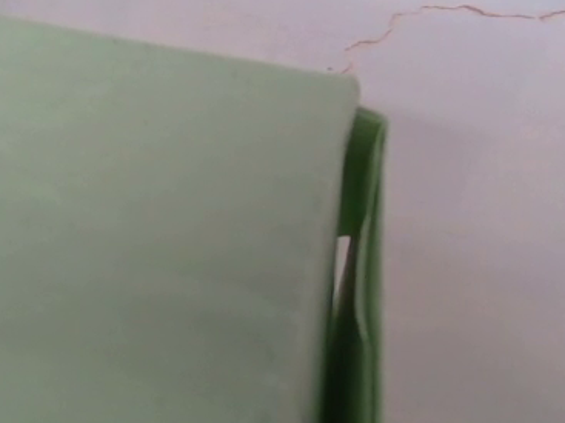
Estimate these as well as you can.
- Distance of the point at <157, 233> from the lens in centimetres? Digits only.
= 15.3
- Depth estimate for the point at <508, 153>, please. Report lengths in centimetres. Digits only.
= 17.3
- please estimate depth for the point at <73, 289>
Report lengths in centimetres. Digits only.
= 14.6
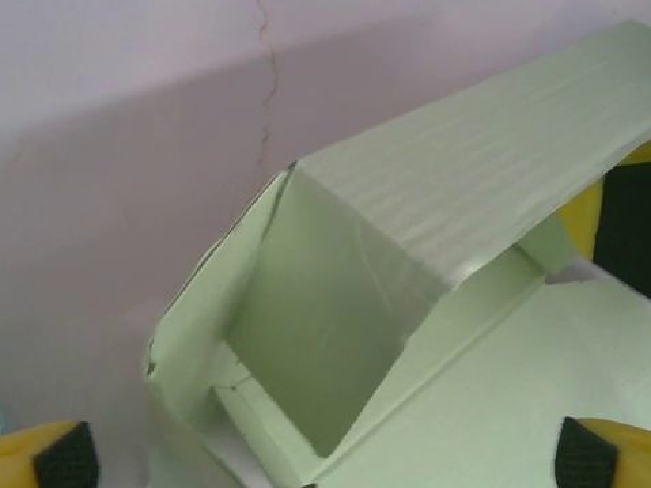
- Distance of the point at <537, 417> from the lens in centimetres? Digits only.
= 21.8
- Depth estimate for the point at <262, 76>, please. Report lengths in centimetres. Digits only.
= 22.8
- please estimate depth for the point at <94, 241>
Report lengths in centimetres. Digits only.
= 17.3
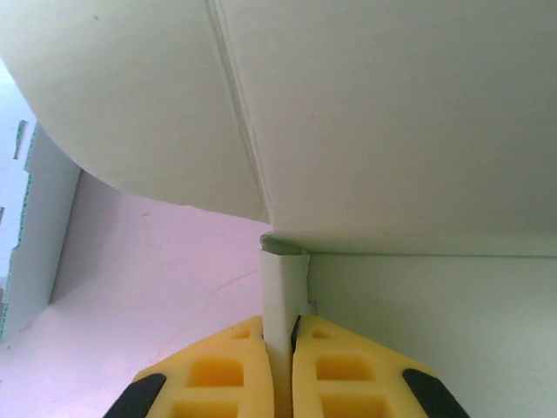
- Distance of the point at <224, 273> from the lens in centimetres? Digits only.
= 12.3
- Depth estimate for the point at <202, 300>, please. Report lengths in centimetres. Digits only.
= 12.6
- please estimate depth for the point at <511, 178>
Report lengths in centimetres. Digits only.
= 5.7
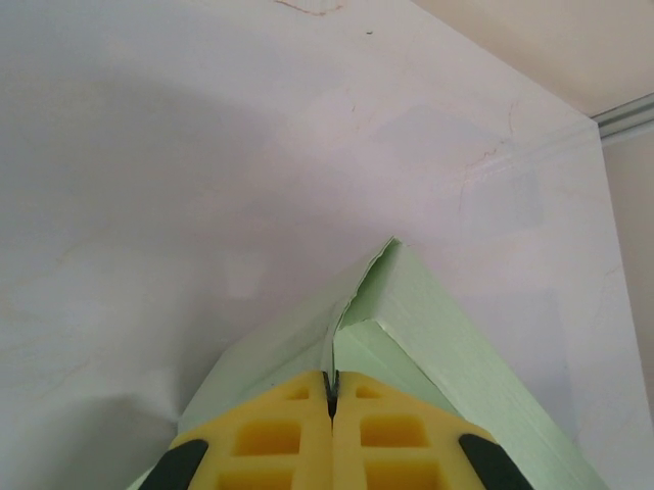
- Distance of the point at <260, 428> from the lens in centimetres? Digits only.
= 7.1
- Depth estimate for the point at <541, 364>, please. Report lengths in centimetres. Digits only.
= 35.1
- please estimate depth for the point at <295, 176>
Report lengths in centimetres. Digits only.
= 23.1
